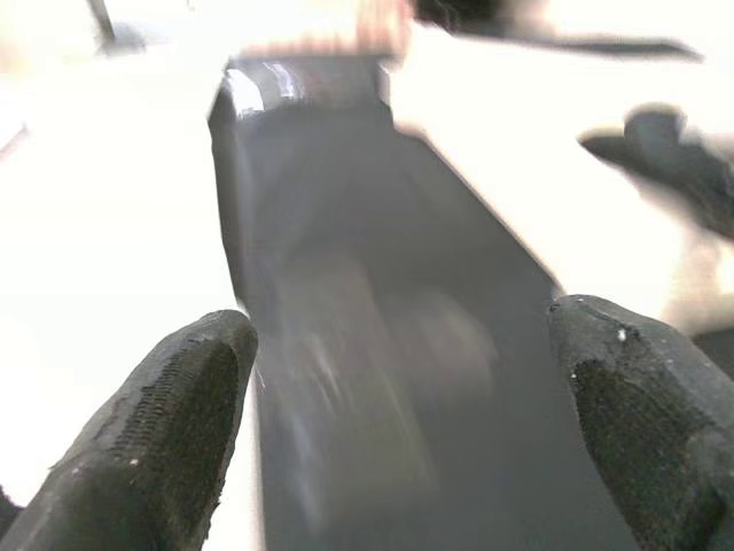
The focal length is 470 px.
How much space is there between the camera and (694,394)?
0.061 meters

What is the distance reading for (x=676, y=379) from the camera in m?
0.064

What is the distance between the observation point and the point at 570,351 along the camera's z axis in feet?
0.292

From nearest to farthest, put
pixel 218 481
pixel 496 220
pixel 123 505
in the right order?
pixel 123 505 → pixel 218 481 → pixel 496 220

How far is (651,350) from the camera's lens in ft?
0.226

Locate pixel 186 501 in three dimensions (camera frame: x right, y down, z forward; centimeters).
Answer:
(-2.7, 3.2, 6.6)

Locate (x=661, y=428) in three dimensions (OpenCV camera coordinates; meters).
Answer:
(0.040, 0.021, 0.065)

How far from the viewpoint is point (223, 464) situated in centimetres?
8.2

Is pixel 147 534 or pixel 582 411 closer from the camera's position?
pixel 147 534

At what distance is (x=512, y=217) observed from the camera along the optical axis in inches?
13.90

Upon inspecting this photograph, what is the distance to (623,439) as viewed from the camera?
7.3 centimetres

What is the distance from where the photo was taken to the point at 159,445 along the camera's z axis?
62 millimetres

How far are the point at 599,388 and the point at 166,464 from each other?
2.67 inches

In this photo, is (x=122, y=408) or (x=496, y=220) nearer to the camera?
(x=122, y=408)

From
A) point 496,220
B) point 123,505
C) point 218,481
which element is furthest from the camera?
point 496,220

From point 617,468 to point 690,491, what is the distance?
0.052 feet

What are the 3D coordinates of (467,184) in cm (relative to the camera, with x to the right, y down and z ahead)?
(7.8, -7.5, 39.1)

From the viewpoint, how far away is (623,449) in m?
0.074

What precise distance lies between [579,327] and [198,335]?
0.224 feet

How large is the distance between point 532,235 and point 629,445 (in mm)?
274

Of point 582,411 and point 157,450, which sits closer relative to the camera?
point 157,450
